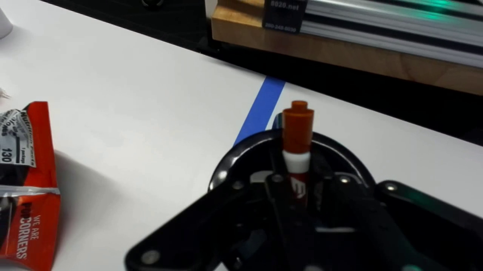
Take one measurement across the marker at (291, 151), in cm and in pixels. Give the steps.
Real size ≈ 1.6 cm
Opposite edges: (282, 151), (309, 153)
Apparent size = √((309 - 282)² + (153 - 151)²) = 27 px
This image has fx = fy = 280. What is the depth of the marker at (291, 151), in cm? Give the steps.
Depth = focal length × real size / apparent size = 280 × 1.6 / 27 = 16.6 cm
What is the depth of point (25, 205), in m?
0.200
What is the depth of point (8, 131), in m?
0.195
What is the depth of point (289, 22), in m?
0.265
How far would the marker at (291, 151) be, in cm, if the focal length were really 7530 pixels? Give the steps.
Depth = focal length × real size / apparent size = 7530 × 1.6 / 27 = 446.2 cm
